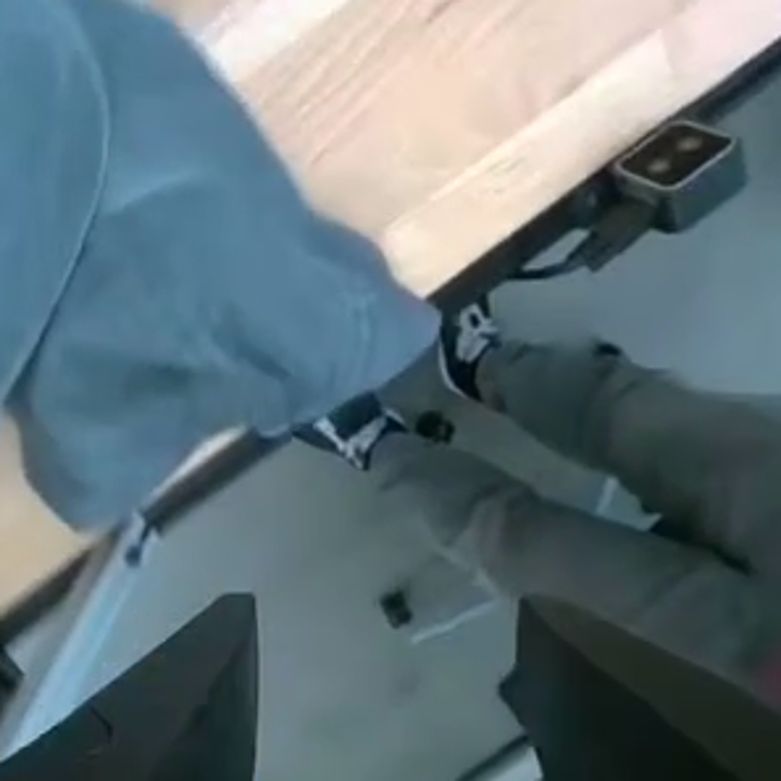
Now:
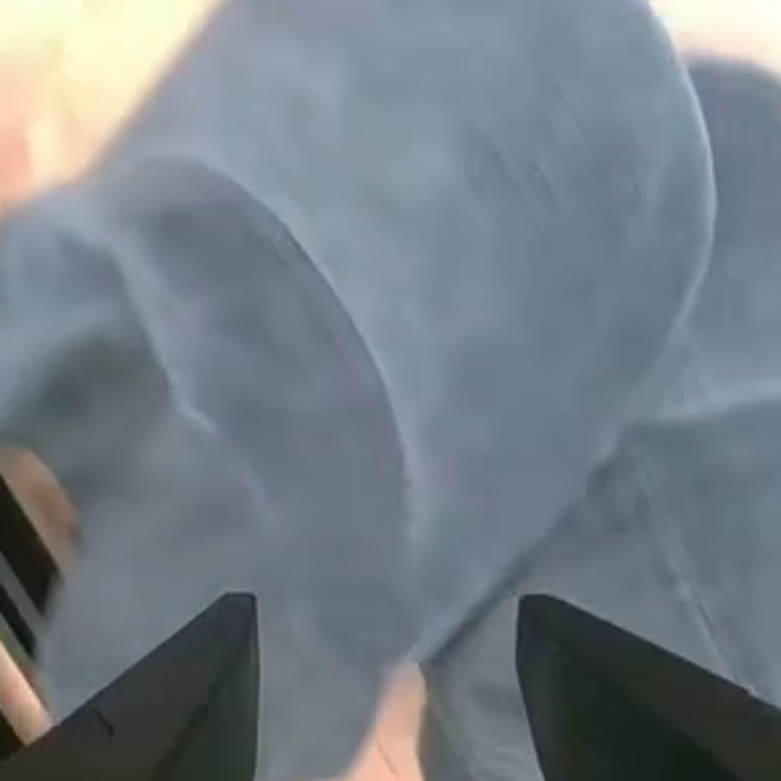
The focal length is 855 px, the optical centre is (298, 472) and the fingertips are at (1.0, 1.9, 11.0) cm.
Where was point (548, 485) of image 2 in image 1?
[56, 261]
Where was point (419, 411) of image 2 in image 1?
out of view
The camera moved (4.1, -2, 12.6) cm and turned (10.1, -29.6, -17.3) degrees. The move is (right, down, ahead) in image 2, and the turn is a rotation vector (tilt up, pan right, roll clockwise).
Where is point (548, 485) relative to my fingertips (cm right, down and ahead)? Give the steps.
Match in image 1: (56, 261)
Lens distortion: small
With the camera's turn undone = (56, 261) rotated by (-10.1, 29.6, 17.3) degrees = (553, 423)
Shift in y = 423 - 485 = -62 px
Pixels from centre = 423 - 472 = -49 px
Depth = (focal length * move down - pixels from centre * move ahead) / shift = (855 * (-2) - (-49) * 12.6) / (-62) = (-1710 - (-617.4)) / (-62) = -1092.6 / (-62) = 17.6 cm
Right of the camera = (x - centre x) * depth / focal length = (548 - 298) * 17.6 / 855 = 5.1 cm
Down from the camera = (y - centre y) * depth / focal length = (485 - 472) * 17.6 / 855 = 0.3 cm
From the fingertips = (right, down, depth) - fingertips = (5.1, 0.3, 17.6) - (1.0, 1.9, 11.0) = (4.1, -1.6, 6.6) cm
Between the fingers? no
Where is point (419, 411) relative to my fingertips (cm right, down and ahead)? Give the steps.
Match in image 1: out of view, so can't triangulate
Depth: about 17.1 cm
Right of the camera = (x - centre x) * depth / focal length = (419 - 298) * 17.1 / 855 = 2.4 cm
Down from the camera = (y - centre y) * depth / focal length = (411 - 472) * 17.1 / 855 = -1.2 cm
From the fingertips = (right, down, depth) - fingertips = (2.4, -1.2, 17.1) - (1.0, 1.9, 11.0) = (1.4, -3.1, 6.1) cm
Between the fingers? no
